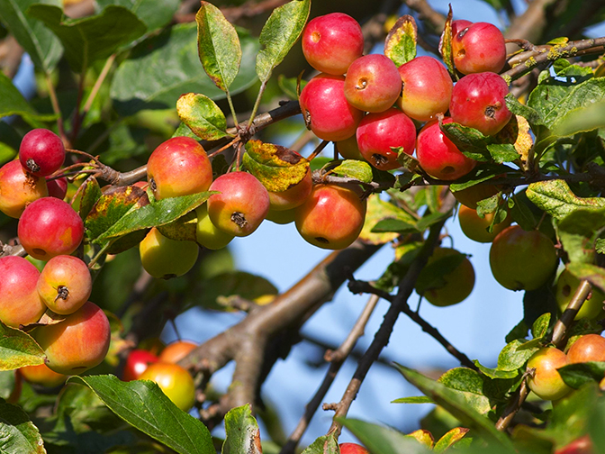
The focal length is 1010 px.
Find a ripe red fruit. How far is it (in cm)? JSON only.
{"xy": [330, 217], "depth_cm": 39.1}
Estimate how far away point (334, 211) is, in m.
0.391
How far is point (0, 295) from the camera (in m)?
0.373
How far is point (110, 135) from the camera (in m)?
0.611
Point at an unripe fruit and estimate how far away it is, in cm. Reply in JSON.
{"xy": [76, 340], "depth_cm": 38.0}
